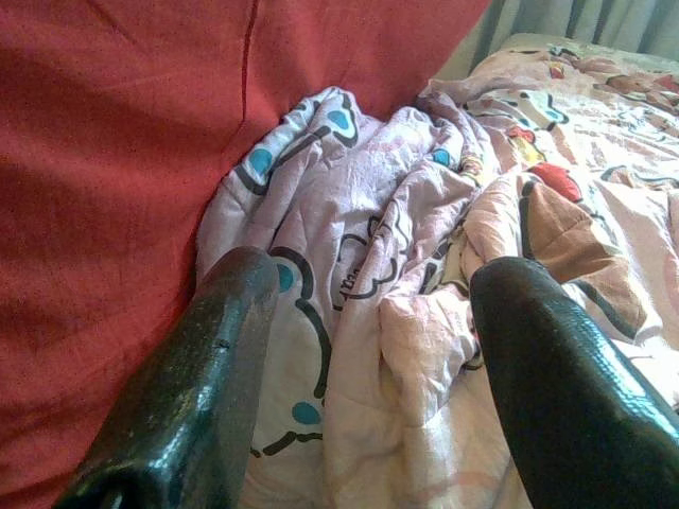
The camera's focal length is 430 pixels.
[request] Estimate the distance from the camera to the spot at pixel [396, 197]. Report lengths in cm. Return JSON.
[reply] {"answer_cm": 43.9}
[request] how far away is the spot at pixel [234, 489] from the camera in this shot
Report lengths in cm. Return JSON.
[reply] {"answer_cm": 6.8}
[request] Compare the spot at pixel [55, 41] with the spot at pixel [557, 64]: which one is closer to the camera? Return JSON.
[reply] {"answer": "spot at pixel [55, 41]"}
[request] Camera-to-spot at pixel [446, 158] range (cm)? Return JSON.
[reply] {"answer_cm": 50.2}
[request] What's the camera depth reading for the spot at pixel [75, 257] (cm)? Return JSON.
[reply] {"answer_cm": 24.4}
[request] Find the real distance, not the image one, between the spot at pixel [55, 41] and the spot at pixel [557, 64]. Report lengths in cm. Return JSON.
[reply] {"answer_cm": 118.6}
